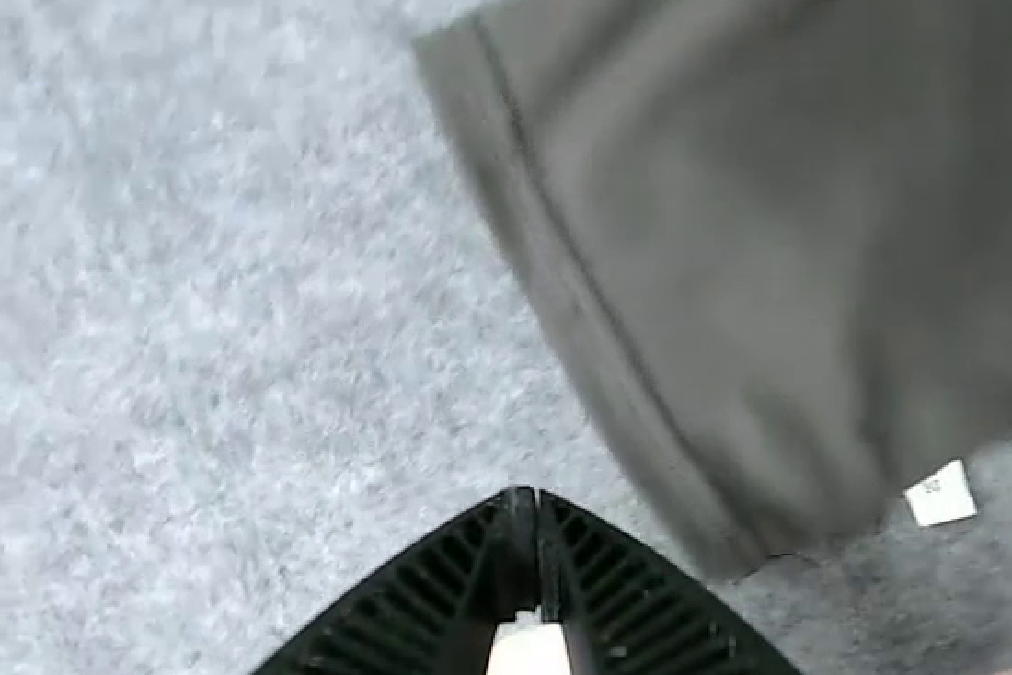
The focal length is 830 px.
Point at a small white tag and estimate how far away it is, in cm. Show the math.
Location: (943, 499)
Edge pixels: (910, 504), (966, 487)
Size in the image = √((966 − 910)² + (504 − 487)²) = 59 px
Real size ≈ 1.6 cm
Depth = focal length × real size / size in the image = 830 × 1.6 / 59 = 22.5 cm
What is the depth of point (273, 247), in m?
0.23
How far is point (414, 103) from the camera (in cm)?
21.9
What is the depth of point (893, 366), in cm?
22.4
